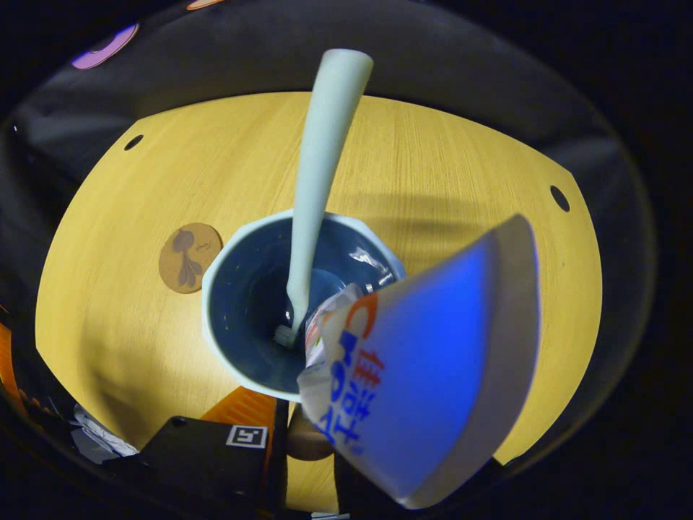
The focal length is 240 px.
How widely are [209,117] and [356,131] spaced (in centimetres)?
27.8

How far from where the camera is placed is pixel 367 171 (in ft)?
0.831

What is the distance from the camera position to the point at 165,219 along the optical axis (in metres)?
0.219

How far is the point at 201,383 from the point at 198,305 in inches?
3.64

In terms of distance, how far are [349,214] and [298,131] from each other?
0.170 metres

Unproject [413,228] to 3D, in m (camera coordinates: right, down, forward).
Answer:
(0.070, -0.036, 0.231)

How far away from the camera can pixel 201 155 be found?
0.258 meters

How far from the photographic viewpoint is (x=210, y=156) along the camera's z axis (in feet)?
0.842

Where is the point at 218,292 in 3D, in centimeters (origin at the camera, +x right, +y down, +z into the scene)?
(-4.6, 1.3, 7.4)

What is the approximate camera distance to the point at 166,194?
23.2 centimetres

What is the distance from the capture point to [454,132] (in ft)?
0.967

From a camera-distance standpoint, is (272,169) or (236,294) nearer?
(236,294)

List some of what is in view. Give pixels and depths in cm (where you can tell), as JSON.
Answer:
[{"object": "toothbrush", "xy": [320, 166]}, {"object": "cup", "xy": [249, 347], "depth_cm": 8.8}, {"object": "round brown coaster", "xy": [190, 258], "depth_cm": 20.2}, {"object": "toothpaste", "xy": [429, 361]}]

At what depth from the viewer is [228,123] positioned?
0.932ft

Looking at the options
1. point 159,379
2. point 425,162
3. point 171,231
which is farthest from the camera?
point 425,162

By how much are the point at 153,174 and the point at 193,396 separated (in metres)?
0.357

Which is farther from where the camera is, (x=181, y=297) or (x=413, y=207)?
(x=413, y=207)

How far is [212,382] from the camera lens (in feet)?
0.543
